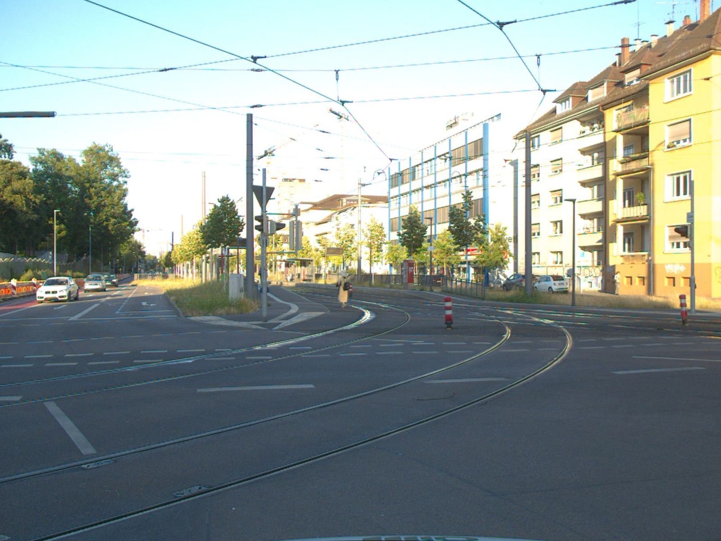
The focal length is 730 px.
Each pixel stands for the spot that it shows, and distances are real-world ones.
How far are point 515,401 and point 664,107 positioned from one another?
46.9 metres

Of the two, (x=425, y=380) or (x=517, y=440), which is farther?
(x=425, y=380)

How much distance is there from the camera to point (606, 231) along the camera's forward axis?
198ft

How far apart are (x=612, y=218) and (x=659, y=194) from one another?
5.15 m

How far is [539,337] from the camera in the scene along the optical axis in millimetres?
16289

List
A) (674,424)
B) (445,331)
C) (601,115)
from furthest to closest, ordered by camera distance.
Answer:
(601,115), (445,331), (674,424)

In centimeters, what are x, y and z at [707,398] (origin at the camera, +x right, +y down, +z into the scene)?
(407, 143, 841)

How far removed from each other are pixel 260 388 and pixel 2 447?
3.57m

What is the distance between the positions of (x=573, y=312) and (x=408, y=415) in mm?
19374

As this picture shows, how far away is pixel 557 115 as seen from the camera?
68464 mm

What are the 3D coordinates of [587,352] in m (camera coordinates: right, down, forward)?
(4.16, 1.43, 13.23)

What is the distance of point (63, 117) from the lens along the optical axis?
1912cm

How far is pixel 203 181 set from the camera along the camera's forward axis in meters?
64.1

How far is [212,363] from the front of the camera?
488 inches

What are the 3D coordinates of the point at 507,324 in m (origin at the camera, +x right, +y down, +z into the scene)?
(4.07, 1.44, 20.03)

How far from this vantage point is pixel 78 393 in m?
9.52

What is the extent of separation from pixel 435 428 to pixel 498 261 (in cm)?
6508

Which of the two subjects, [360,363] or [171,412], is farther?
[360,363]

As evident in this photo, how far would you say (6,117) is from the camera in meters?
18.9

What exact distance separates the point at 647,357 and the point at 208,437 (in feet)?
27.6

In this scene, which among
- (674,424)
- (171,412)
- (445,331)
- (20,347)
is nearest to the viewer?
(674,424)

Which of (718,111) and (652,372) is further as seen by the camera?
(718,111)

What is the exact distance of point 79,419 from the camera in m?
7.82
